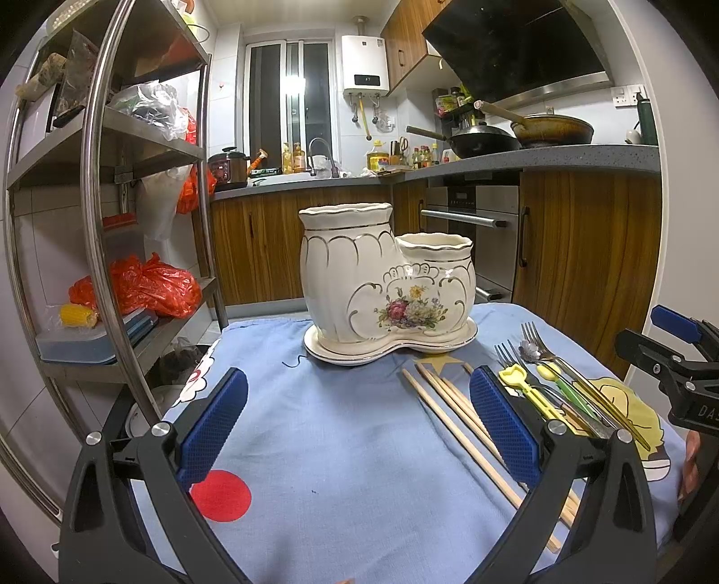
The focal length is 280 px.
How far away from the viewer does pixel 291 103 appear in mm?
1824

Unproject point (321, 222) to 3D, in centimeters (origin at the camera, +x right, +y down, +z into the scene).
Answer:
(-2.8, -5.8, 21.4)

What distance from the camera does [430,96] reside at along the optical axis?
1619 mm

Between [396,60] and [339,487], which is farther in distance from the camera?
[396,60]

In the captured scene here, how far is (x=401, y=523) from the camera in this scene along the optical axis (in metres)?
0.111

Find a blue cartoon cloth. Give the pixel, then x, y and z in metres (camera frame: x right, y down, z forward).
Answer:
[337, 427], at (-0.014, 0.098, 0.188)

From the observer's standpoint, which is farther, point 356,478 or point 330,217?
point 330,217

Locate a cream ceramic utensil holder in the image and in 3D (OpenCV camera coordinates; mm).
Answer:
(387, 278), at (26, -14, 230)

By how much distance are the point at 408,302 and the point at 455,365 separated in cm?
8.4

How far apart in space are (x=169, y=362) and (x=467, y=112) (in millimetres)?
1999

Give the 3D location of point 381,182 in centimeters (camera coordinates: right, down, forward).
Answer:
(14.6, -64.3, 149.6)

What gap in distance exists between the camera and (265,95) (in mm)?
1751

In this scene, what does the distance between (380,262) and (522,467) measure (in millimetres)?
185

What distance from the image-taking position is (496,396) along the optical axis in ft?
0.290

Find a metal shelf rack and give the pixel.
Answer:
(104, 179)

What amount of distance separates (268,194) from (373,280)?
1.413m

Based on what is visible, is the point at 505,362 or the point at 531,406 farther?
the point at 505,362

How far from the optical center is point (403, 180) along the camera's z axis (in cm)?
127.8

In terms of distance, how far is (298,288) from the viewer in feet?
5.377

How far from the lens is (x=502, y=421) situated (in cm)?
8.1
